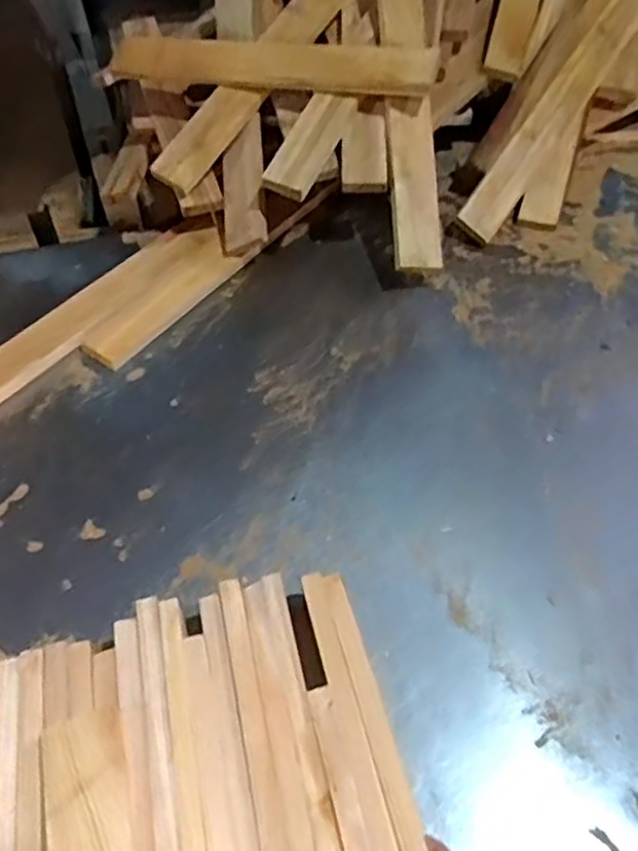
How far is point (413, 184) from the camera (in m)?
0.90
